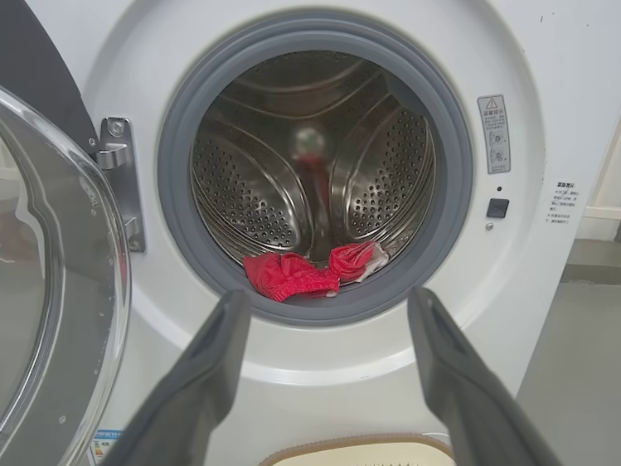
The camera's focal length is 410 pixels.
Query: Would you say the point at (x=106, y=329) sits under 0.13 m away from the camera?
Result: nope
Query: Pick the nearer of the point at (x=526, y=267) and the point at (x=341, y=437).
Result: the point at (x=526, y=267)
Query: I'd like to know which is nearer the camera: the point at (x=581, y=401) or the point at (x=580, y=4).
Result: the point at (x=580, y=4)
Query: Of the point at (x=115, y=324) and the point at (x=142, y=176), which lies nearer to the camera?
Result: the point at (x=115, y=324)
Query: Compute the norm of the vector from the point at (x=526, y=267) to the point at (x=106, y=329). Use m.
Result: 0.408 m
Query: Not the pixel distance, the real one: how far is the point at (x=581, y=401) from the point at (x=580, y=4), in m?
Result: 0.753 m
